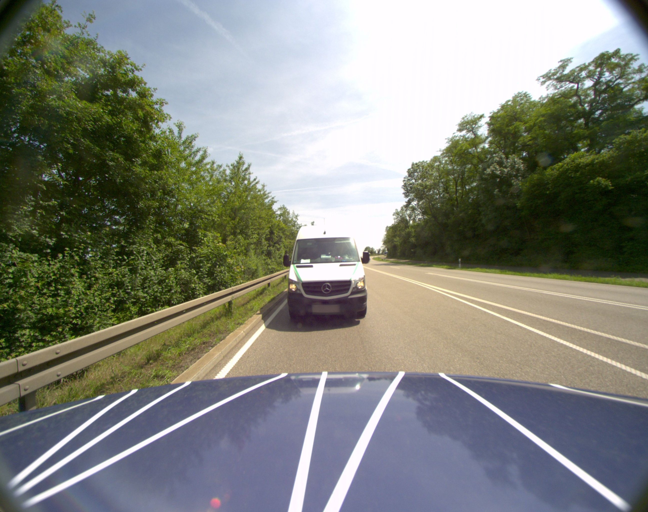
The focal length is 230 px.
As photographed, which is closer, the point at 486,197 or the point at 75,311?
the point at 75,311

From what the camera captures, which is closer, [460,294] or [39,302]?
[39,302]

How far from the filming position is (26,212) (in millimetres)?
3820

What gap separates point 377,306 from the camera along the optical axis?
750 centimetres

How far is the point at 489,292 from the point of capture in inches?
363

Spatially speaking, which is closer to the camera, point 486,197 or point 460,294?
point 460,294

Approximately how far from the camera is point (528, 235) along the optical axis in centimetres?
2487

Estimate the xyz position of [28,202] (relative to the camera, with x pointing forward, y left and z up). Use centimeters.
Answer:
(432, 563, 107)

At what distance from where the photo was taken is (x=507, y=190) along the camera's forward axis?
74.6 feet

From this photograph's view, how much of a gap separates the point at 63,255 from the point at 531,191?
89.9ft

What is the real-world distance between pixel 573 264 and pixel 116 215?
28819 mm

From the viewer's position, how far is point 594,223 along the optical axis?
55.6ft

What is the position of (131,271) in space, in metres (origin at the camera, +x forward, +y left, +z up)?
(6.77, 5.77, -0.38)

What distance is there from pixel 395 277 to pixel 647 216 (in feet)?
55.6

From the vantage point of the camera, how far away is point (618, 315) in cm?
567

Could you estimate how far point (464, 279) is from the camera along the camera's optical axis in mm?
13992

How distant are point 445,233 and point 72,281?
45236 millimetres

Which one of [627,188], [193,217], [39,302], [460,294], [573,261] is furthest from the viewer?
[573,261]

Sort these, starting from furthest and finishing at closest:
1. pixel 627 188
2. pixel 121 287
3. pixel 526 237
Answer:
pixel 526 237 > pixel 627 188 > pixel 121 287

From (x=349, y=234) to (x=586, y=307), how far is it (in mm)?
7112

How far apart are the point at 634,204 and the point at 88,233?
27.9 meters

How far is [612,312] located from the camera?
5.97 m

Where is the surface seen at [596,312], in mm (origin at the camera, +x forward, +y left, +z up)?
(5975, -7127, -1426)
